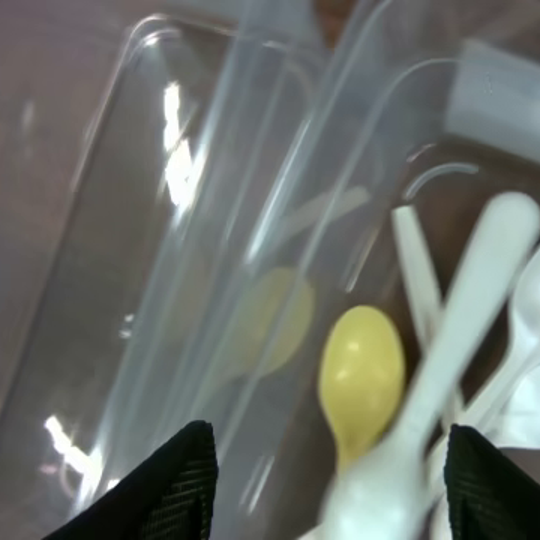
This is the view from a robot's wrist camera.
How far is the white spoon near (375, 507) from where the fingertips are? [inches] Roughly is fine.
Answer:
4 in from the fingertips.
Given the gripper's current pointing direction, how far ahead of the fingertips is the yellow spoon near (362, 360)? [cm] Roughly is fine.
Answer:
I'd say 9 cm.
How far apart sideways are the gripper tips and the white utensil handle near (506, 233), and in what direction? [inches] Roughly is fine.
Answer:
3 in right, approximately.
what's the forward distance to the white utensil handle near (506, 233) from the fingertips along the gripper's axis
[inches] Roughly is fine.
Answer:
That'd be 4 in.
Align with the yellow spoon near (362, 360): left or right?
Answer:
The yellow spoon near (362, 360)? right.
